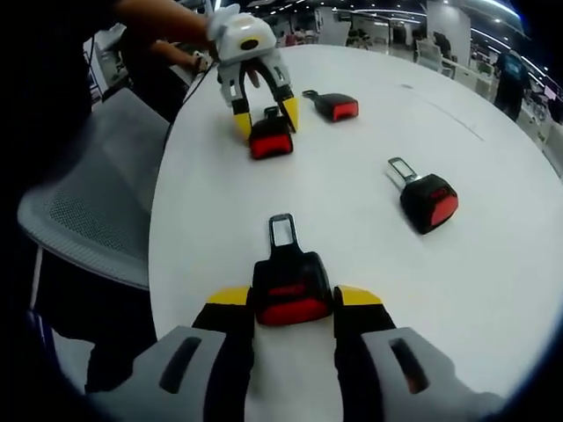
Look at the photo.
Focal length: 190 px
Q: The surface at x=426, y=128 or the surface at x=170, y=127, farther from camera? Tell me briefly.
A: The surface at x=170, y=127, it's more distant.
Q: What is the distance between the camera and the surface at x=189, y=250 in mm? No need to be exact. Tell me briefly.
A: Depth: 165 mm.
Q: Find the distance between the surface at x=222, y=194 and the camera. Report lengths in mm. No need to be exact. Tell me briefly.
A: 203 mm from the camera.
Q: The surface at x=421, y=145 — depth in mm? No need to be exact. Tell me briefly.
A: It's 202 mm away.
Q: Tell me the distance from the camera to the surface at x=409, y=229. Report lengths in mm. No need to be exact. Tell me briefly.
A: Close to 140 mm.
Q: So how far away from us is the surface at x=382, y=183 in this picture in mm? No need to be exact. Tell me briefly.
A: 175 mm.
